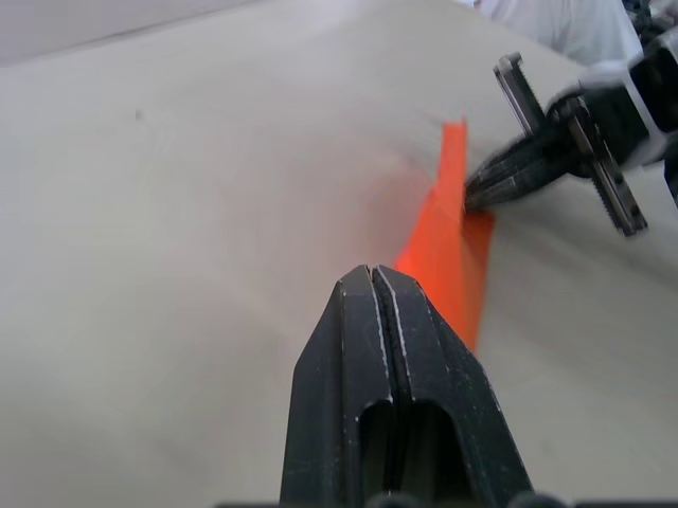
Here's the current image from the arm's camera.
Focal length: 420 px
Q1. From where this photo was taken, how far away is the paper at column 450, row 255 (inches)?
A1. 7.8 inches

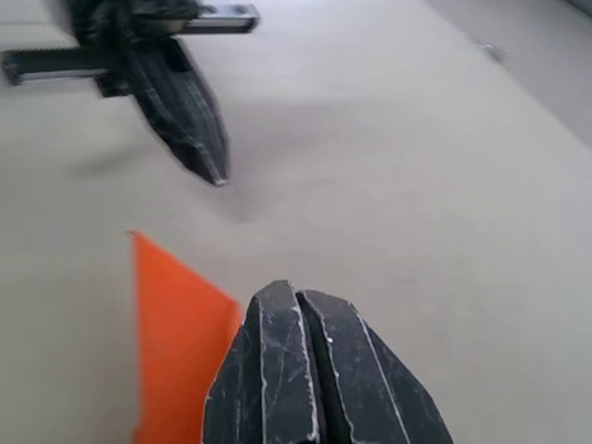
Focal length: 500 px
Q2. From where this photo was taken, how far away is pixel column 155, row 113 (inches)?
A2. 8.7 inches

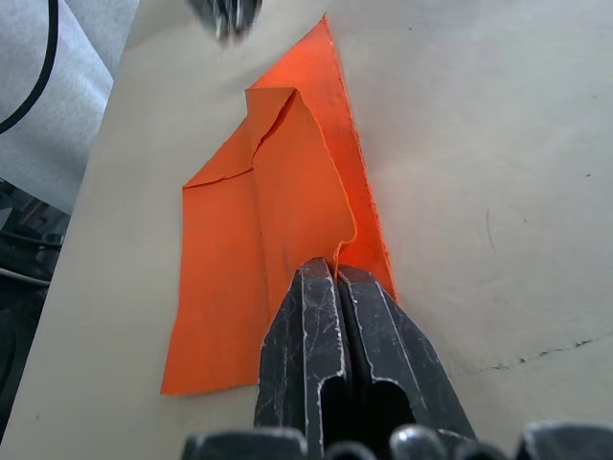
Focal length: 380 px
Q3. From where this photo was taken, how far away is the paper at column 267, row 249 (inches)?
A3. 4.7 inches

